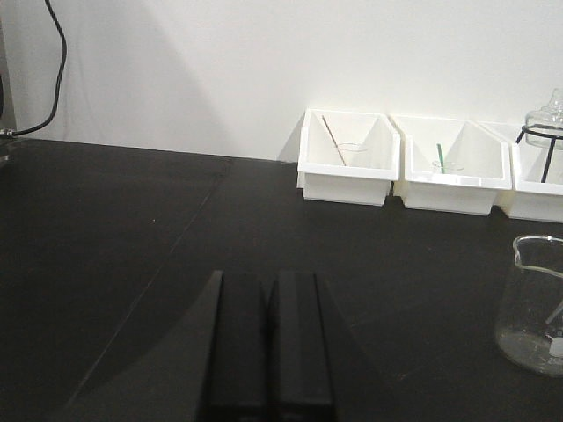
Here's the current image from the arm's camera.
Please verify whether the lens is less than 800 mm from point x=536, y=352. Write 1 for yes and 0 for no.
1
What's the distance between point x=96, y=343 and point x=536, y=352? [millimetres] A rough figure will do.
362
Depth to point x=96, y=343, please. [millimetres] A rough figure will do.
367
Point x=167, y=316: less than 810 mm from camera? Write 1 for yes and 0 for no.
1
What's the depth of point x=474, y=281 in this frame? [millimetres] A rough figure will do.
496
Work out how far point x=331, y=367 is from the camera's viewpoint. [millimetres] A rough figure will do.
78
